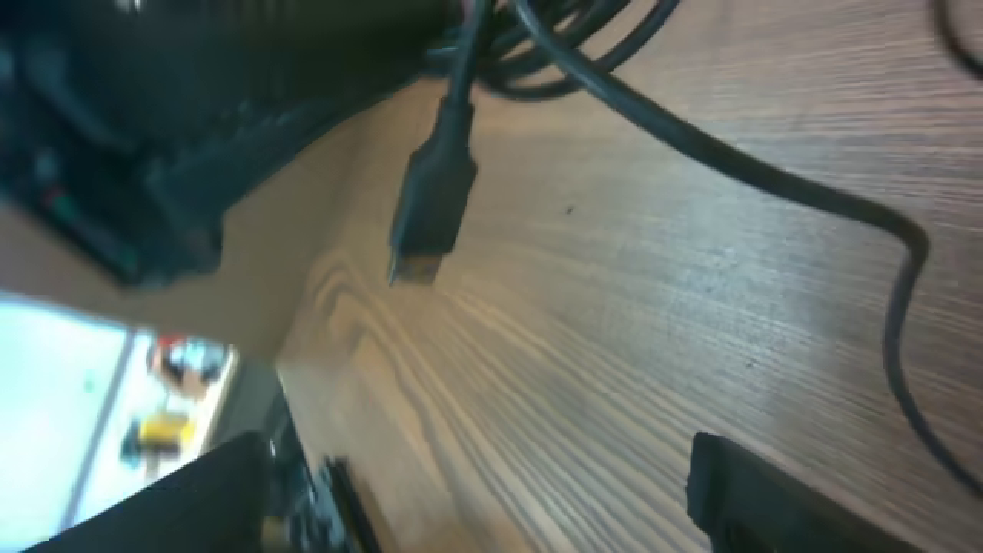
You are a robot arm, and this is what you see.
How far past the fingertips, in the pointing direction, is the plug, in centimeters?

Around 5 centimetres.

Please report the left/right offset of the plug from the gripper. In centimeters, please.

Left 1 centimetre.

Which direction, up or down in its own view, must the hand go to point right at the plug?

Up.

